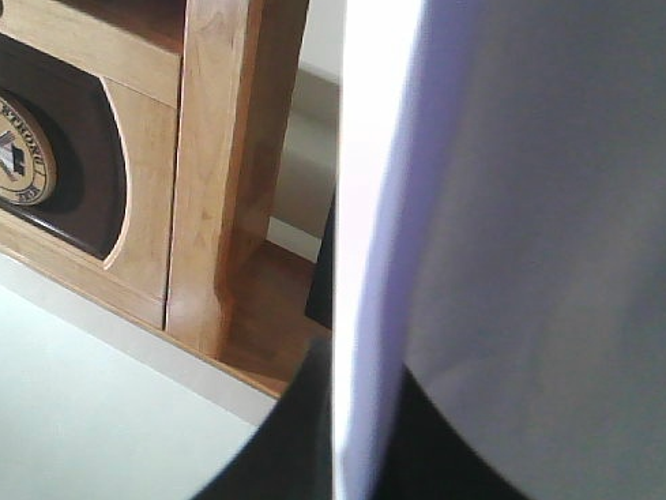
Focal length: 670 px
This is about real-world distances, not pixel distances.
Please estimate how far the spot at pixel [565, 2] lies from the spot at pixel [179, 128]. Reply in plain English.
Just about 0.426 metres.
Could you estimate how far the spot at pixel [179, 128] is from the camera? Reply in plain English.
It's roughly 0.653 metres from the lens.
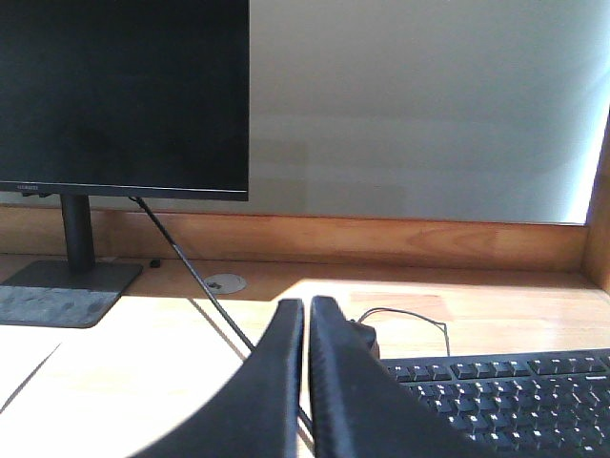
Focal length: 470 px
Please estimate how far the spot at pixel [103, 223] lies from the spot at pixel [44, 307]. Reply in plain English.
Just about 0.183 metres.
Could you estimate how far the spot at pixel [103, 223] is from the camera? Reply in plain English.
It's roughly 0.755 metres from the lens.
